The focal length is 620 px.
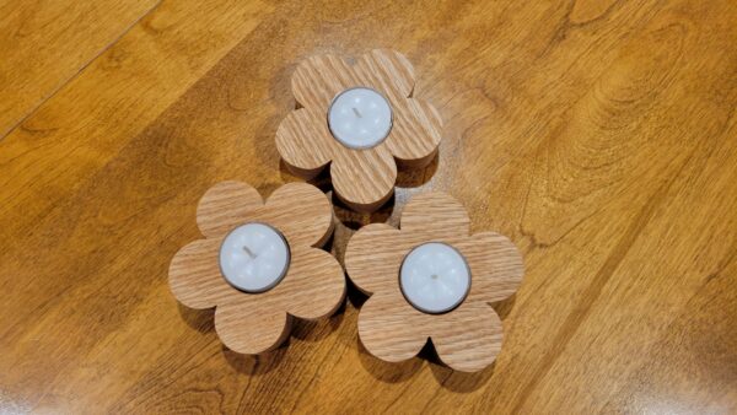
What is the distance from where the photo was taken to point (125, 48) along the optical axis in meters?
0.55

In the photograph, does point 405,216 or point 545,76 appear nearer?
point 405,216

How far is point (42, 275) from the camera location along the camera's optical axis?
50cm

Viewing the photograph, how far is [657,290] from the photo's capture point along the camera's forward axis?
1.61 ft

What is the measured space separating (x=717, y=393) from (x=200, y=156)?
1.48 feet

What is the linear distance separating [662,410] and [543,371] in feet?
0.31

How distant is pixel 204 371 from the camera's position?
476mm

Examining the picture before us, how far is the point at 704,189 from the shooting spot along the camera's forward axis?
51cm

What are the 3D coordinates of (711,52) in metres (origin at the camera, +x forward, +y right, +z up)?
(0.54, 0.30, 0.14)

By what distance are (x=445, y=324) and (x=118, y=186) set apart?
0.29 m

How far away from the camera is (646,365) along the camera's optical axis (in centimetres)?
48

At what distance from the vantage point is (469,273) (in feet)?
1.45

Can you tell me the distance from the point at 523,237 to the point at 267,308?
213 mm

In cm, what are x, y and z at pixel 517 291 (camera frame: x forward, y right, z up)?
(49, 12, -7)

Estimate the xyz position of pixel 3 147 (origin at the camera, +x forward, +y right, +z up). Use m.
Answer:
(0.53, -0.31, 0.05)

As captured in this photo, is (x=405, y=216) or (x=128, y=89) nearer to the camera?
(x=405, y=216)

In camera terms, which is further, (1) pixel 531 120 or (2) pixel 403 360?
(1) pixel 531 120

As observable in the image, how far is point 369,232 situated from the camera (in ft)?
1.49

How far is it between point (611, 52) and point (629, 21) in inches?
1.5

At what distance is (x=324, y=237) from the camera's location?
46 centimetres

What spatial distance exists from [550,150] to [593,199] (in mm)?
54
